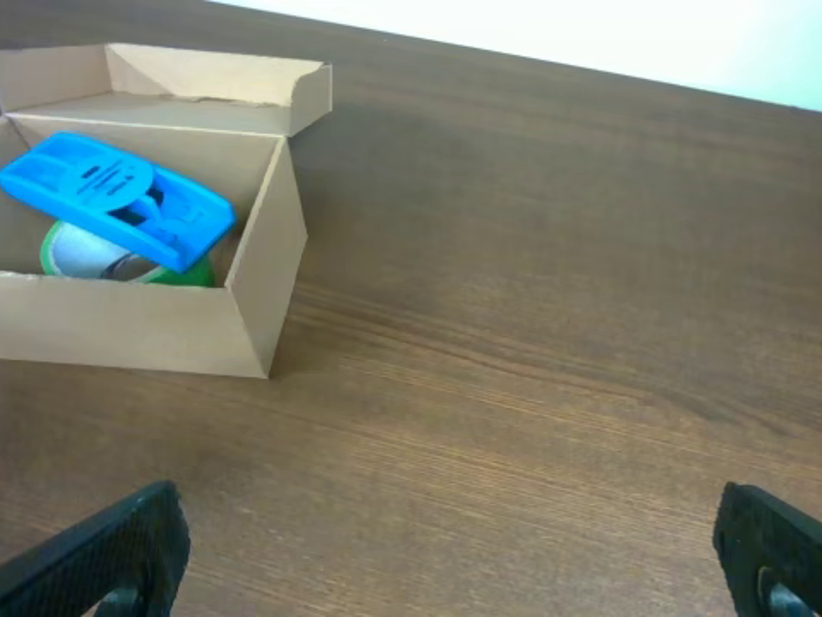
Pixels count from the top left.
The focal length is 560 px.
Q: If this photo were printed mirror-reversed across a two-page spread, which page would the green tape roll be on, right or left?
A: right
Q: Splitting the photo into two halves along a vertical line through the gripper, is the green tape roll missing from the left or right part?
A: right
